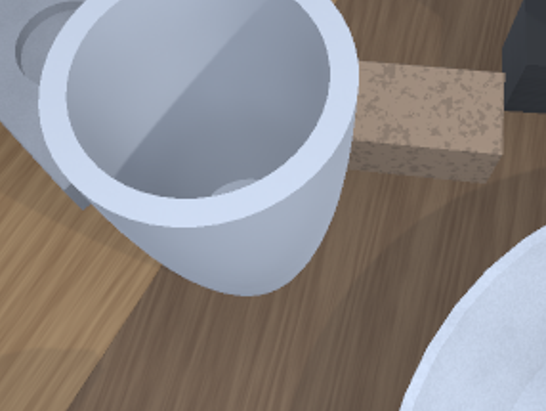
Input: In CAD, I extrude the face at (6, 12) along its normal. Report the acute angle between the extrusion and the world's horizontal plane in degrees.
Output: 90°.
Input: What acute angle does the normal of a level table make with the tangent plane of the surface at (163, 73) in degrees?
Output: 4°.
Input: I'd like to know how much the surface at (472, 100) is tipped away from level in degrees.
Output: 0°.
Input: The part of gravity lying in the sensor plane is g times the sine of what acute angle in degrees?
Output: 23°.
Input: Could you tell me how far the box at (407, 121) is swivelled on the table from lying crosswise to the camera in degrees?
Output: 9°.
